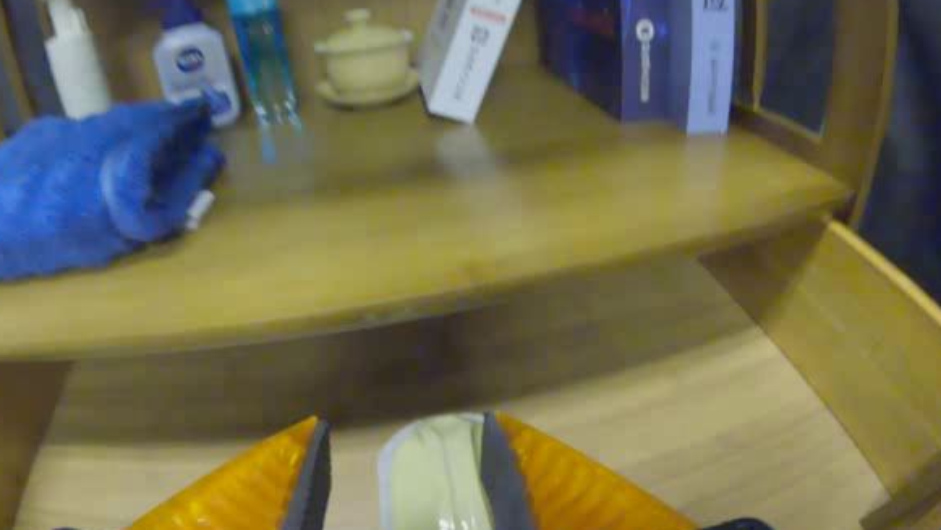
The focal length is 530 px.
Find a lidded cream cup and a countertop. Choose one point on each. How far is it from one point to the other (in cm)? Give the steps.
Lidded cream cup: at (366, 57), depth ≈ 37.2 cm
Countertop: at (473, 219), depth ≈ 23.6 cm
Offset in the image plane ≈ 15.0 cm
Depth offset = 37.2 - 23.6 = 13.6 cm
Straight-line distance = sqrt(offset in the image plane^2 + depth offset^2) = sqrt(15.0^2 + 13.6^2) = 20.2 cm
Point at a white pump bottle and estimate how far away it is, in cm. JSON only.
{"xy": [73, 49], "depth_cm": 34.6}
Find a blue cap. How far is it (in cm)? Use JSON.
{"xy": [175, 12], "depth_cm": 36.9}
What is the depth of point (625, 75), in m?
0.30
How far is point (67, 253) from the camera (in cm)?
22.5
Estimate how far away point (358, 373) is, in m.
0.30
